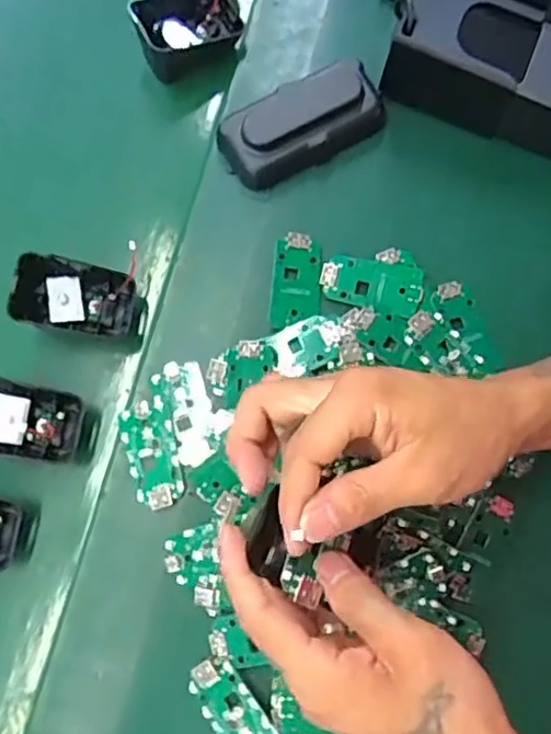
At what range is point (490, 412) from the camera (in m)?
0.293

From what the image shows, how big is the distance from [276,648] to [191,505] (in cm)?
13.8

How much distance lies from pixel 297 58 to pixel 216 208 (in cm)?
12.2

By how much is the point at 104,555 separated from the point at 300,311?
18.8 cm

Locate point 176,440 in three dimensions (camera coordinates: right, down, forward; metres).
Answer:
(-0.058, 0.045, 0.402)

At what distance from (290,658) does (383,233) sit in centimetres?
28.3

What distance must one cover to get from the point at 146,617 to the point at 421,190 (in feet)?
1.059

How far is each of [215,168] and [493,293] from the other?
0.677ft

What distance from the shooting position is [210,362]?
0.409 m

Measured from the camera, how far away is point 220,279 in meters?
0.435

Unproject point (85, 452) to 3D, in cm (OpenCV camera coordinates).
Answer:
(-11.9, 5.6, 42.8)

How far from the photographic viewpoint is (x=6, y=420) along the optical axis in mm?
402

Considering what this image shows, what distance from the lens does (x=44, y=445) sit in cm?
40.7

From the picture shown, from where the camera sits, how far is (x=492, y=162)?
1.468ft

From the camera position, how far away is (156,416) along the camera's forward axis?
1.328 feet

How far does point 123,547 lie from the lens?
0.389 metres

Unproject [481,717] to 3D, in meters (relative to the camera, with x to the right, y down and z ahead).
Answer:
(0.084, 0.141, 0.256)

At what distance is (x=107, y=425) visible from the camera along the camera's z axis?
16.68 inches
